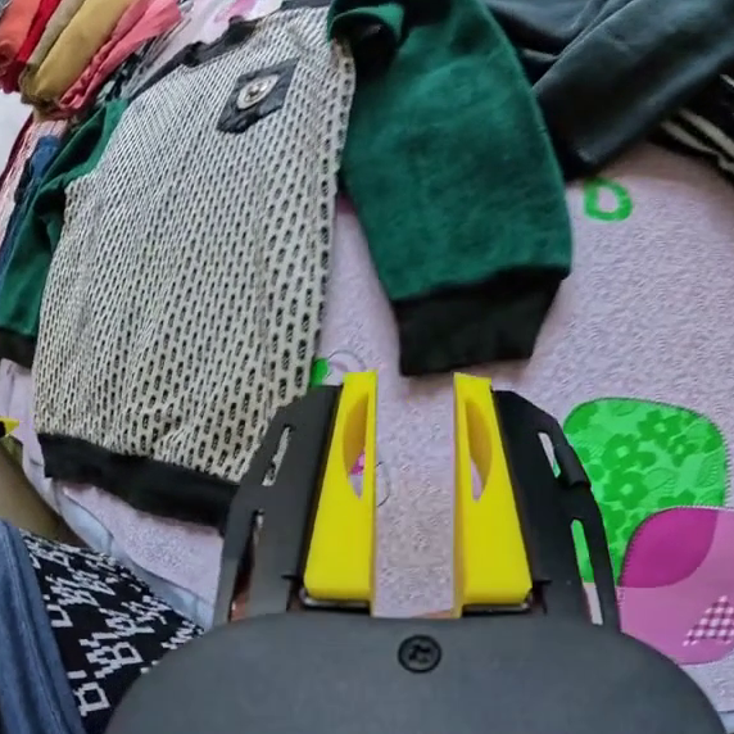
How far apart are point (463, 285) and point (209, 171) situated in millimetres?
389

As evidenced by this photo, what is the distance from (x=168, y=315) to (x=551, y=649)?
463 mm

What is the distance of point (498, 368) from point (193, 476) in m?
0.318

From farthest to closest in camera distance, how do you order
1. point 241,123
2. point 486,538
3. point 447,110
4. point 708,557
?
point 241,123 → point 447,110 → point 708,557 → point 486,538

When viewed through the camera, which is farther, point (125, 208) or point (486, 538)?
point (125, 208)

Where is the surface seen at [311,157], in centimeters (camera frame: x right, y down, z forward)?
(-6.7, -23.3, 36.3)

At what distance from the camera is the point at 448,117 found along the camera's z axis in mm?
299

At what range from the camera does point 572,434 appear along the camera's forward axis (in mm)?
244

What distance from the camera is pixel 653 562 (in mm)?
200

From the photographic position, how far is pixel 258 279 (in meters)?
0.362

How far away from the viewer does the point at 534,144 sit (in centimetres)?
25.6

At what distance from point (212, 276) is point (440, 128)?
29.2 centimetres

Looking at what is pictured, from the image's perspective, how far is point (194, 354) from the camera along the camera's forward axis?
1.242ft

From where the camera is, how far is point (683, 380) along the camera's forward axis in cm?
21.3

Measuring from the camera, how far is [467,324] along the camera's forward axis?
11.21 inches

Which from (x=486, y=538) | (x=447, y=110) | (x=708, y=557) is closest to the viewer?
(x=486, y=538)

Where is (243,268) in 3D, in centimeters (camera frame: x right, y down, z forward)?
(-13.6, -10.6, 37.3)

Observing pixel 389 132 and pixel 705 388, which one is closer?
pixel 705 388

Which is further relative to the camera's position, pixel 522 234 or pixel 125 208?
pixel 125 208

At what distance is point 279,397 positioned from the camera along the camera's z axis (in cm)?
32.7

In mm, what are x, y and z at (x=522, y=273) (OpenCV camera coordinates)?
(125, -76, 267)

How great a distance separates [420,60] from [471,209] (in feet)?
0.746

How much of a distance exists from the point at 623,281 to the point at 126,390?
55.0 cm
